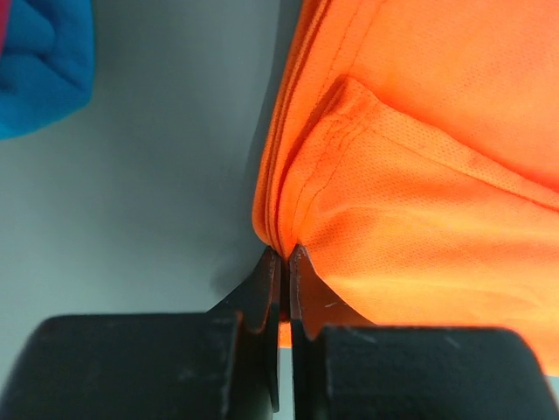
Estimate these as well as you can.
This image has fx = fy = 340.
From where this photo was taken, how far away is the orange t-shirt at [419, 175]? Approximately 13.0 cm.
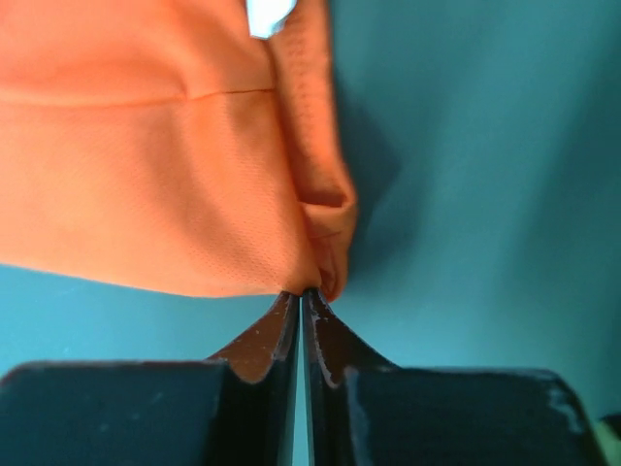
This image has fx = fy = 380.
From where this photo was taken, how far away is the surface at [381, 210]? Approximately 13.8 cm.
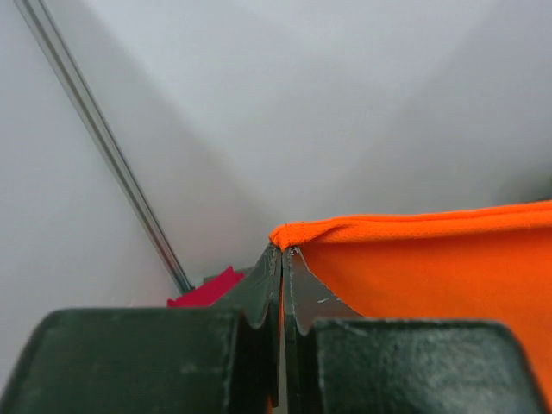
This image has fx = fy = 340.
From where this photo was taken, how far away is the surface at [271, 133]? Approximately 74.0 cm.
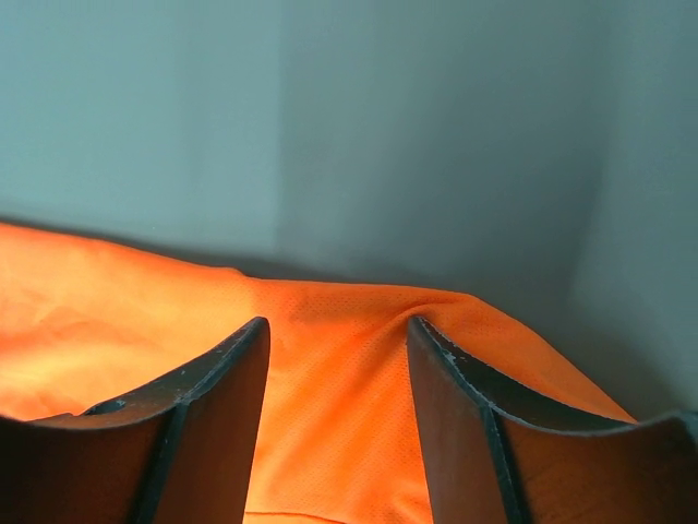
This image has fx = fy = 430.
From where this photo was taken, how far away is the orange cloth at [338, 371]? Approximately 15.7 cm.
